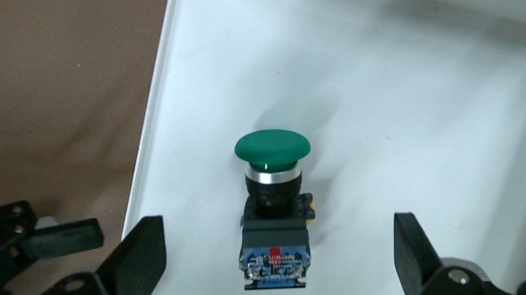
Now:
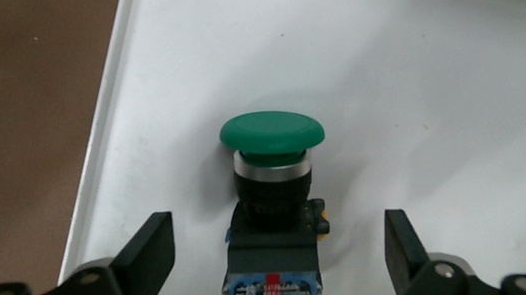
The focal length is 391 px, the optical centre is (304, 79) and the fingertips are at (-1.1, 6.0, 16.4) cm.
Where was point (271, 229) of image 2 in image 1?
[273, 216]
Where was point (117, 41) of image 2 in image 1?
[156, 81]
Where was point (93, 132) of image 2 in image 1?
[140, 148]
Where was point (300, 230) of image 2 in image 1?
[294, 216]
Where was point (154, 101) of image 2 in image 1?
[184, 123]
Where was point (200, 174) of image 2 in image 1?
[219, 175]
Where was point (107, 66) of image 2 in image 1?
[149, 100]
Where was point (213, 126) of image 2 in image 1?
[228, 140]
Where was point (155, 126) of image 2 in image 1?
[185, 141]
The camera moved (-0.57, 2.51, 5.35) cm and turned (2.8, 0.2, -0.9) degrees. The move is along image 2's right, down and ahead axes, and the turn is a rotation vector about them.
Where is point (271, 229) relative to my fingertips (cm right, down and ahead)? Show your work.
In image 1: (273, 216)
Lens distortion: small
Without the rotation = (273, 216) rotated by (-2.8, -0.2, 0.9) degrees = (269, 237)
Disparity in y = 237 − 229 = 8 px, too small to triangulate
Depth ≈ 14.6 cm
Right of the camera = (x − centre x) × depth ÷ focal length = (271 − 304) × 14.6 ÷ 391 = -1.2 cm
Down from the camera = (y − centre y) × depth ÷ focal length = (229 − 79) × 14.6 ÷ 391 = 5.6 cm
From the fingertips = (right, down, depth) − fingertips = (-1.2, 5.6, 14.6) − (-1.1, 6.0, 16.4) = (-0.1, -0.4, -1.8) cm
Between the fingers? yes
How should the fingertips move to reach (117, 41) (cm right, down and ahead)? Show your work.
In image 1: (156, 81)
Lens distortion: small
Without the rotation = (156, 81) rotated by (-2.8, -0.2, 0.9) degrees = (154, 98)
Disparity in y = 98 − 41 = 57 px
Pixels from centre = 98 − 79 = 19 px
Depth = (focal length × move down − pixels from centre × move ahead) ÷ disparity = (391 × 2.51 − 19 × 5.35) ÷ 57 = (981.41 − 101.65) ÷ 57 = 879.76 ÷ 57 = 15.4 cm
Right of the camera = (x − centre x) × depth ÷ focal length = (117 − 304) × 15.4 ÷ 391 = -7.4 cm
Down from the camera = (y − centre y) × depth ÷ focal length = (41 − 79) × 15.4 ÷ 391 = -1.5 cm
From the fingertips = (right, down, depth) − fingertips = (-7.4, -1.5, 15.4) − (-1.1, 6.0, 16.4) = (-6.3, -7.5, -1.0) cm
Between the fingers? no
